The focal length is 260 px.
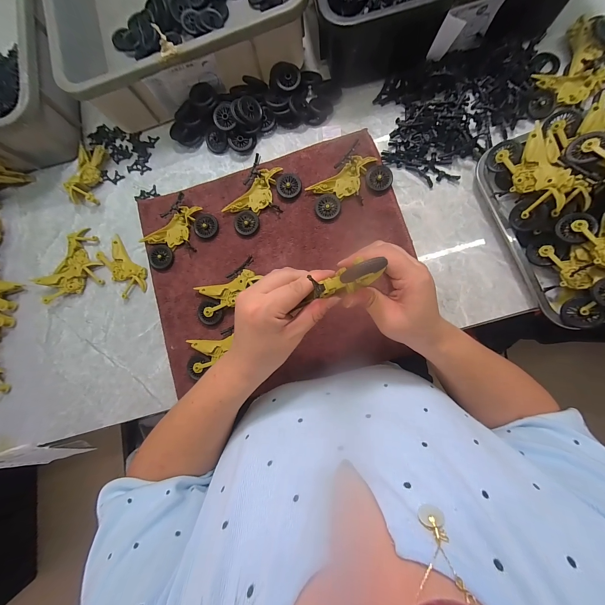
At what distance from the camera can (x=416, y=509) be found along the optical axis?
17.3cm

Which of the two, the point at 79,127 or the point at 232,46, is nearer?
the point at 232,46

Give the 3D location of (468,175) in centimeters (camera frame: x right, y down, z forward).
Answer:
(24.2, -18.5, 37.3)

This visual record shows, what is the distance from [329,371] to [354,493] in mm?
182

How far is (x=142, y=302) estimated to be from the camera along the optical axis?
0.406 meters

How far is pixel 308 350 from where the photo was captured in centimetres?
36.2

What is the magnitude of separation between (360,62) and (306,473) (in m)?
0.537

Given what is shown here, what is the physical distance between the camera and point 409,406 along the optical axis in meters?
0.247

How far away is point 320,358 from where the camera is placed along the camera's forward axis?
1.192 feet

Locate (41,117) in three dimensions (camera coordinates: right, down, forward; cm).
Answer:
(-37.9, -26.8, 37.2)

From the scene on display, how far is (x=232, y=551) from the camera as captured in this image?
17.6cm

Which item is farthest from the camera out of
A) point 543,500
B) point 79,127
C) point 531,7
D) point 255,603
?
point 79,127

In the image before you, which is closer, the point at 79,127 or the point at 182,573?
the point at 182,573

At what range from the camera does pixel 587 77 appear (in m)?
0.358

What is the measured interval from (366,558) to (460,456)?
0.104 m

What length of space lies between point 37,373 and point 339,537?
512 mm

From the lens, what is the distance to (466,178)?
0.373 metres

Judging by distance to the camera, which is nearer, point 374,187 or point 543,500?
point 543,500

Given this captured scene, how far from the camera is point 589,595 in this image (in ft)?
0.447

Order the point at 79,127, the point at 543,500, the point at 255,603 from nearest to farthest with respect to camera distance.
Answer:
the point at 255,603 < the point at 543,500 < the point at 79,127

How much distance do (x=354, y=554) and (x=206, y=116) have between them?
0.535 m

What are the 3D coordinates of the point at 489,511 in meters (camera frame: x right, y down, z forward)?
(0.124, 0.139, 0.170)

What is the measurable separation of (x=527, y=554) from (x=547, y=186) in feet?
1.160
